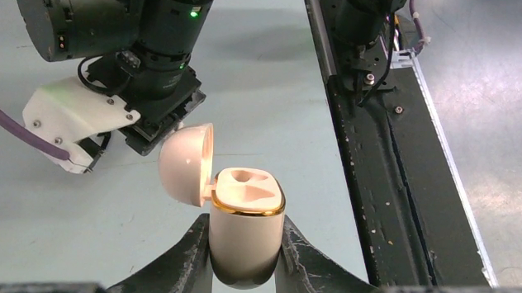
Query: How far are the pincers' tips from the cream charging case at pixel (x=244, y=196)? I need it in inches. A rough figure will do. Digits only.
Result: 2
